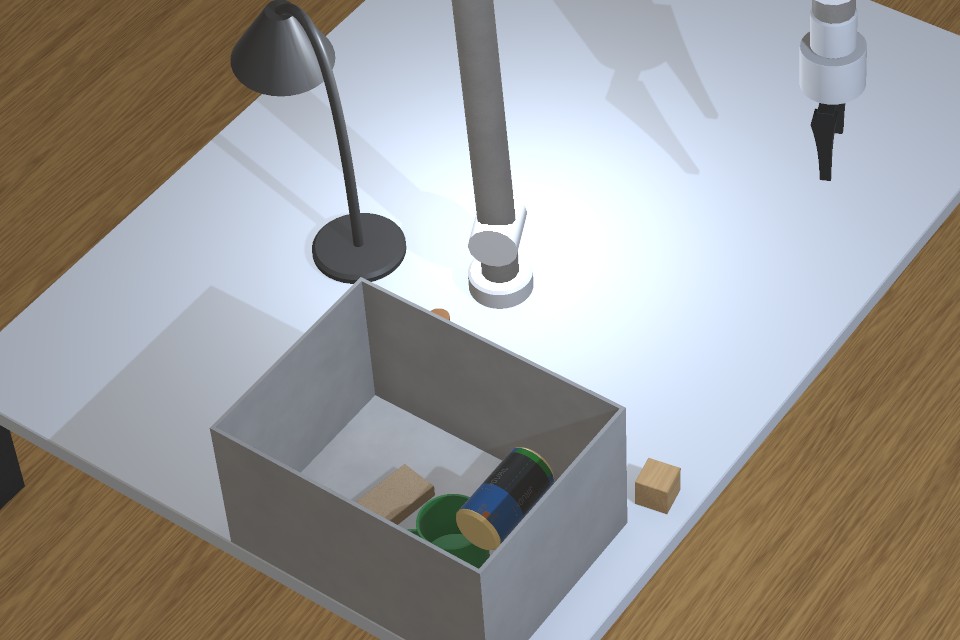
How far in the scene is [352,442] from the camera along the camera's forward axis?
344.1 cm

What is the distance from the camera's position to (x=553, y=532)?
10.308 feet

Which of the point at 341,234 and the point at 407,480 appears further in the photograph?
the point at 341,234

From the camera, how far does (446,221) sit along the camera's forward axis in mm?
3715

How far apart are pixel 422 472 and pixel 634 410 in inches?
11.50

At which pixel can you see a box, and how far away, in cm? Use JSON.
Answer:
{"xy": [398, 495], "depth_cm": 335.0}

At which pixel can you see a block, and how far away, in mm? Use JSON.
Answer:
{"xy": [657, 485], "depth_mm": 3313}

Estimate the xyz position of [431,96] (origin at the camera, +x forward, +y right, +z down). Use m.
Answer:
(3.895, -0.071, -0.329)

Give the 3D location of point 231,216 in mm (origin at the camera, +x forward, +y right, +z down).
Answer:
(3743, -351, -146)

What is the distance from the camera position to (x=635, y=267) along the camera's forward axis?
3.636 m

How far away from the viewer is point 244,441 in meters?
3.255

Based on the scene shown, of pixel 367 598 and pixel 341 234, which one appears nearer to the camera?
pixel 367 598

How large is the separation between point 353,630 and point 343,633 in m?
0.017

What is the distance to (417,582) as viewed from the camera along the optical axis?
3113 mm

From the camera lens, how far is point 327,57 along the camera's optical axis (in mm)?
3449

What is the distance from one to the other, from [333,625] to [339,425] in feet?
2.887

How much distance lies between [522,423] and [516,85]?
750mm

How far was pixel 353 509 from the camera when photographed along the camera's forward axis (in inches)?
121.81

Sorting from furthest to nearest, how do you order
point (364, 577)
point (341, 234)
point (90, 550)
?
point (90, 550), point (341, 234), point (364, 577)
